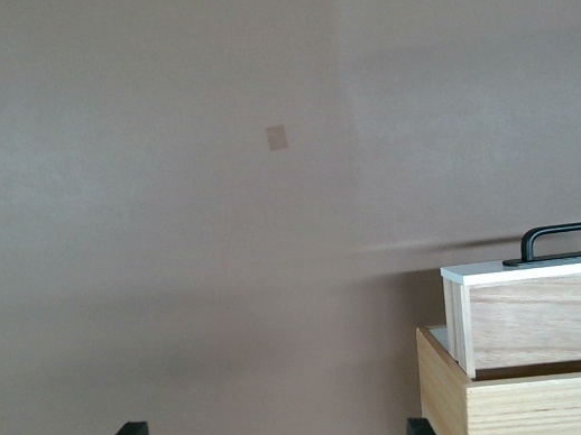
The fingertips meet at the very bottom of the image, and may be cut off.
The Euclidean distance from the gripper fingertips to the casing at column 551, row 427 is 34.0 cm.
Right now, the drawer at column 562, row 316 is 34.6 cm from the gripper tips.
